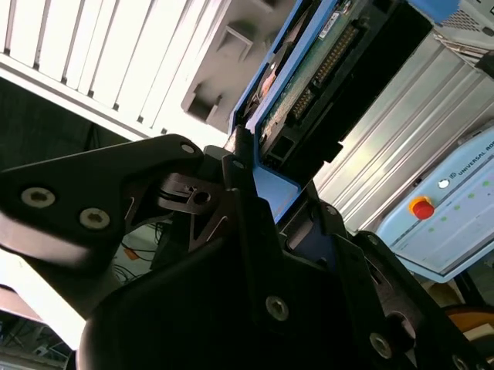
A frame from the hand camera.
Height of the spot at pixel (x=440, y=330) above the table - 0.392 m
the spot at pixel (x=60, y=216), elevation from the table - 0.396 m
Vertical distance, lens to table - 0.448 m
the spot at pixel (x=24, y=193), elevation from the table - 0.393 m
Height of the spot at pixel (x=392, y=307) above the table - 0.381 m
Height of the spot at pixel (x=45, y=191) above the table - 0.390 m
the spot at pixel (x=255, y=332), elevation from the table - 0.409 m
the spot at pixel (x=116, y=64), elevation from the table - 0.000 m
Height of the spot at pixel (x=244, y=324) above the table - 0.408 m
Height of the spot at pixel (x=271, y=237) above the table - 0.382 m
